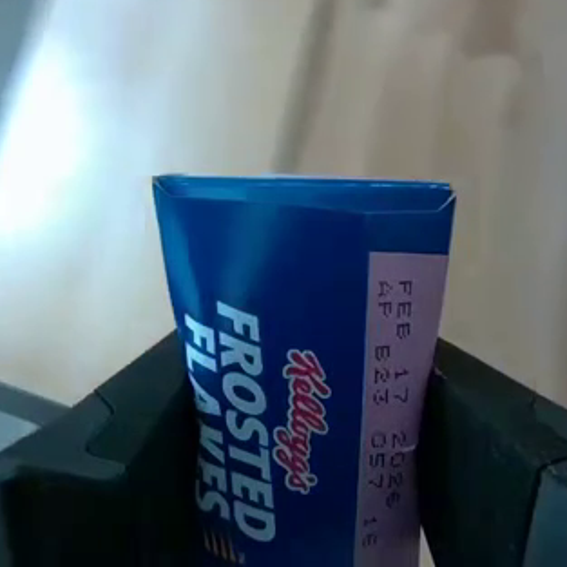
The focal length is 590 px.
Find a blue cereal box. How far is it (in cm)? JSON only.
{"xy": [283, 350], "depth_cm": 7.4}
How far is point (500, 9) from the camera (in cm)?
39.4
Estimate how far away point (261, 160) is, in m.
0.448
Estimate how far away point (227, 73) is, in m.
0.489
